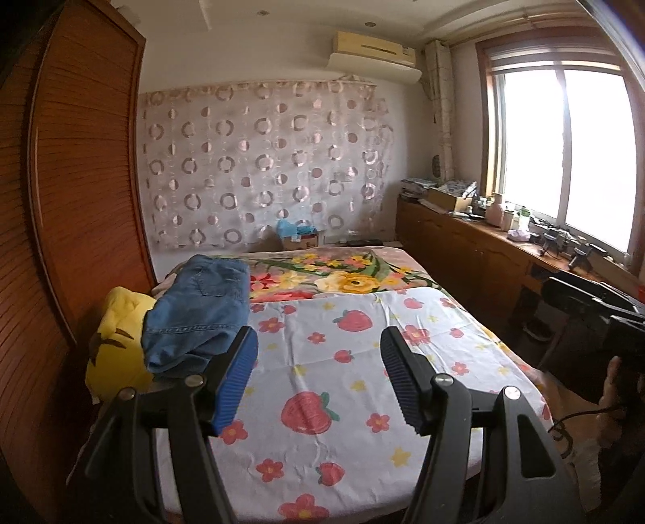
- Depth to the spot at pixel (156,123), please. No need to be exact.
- About 1.47 metres
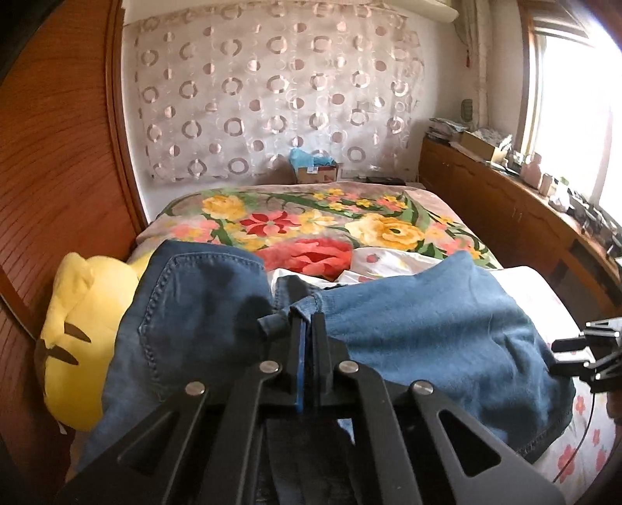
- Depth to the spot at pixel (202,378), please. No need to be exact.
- About 0.15 metres
